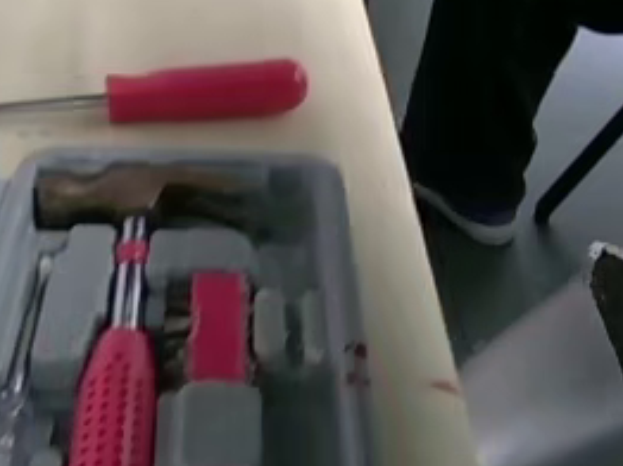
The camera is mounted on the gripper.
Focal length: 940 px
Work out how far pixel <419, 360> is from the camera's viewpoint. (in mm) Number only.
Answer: 302
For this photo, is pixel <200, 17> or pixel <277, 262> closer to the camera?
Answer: pixel <277, 262>
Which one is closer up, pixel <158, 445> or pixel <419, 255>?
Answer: pixel <158, 445>
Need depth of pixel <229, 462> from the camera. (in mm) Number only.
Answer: 243
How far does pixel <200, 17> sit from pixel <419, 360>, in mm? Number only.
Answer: 228
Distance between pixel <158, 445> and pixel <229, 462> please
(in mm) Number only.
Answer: 22
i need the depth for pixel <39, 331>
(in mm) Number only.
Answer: 275
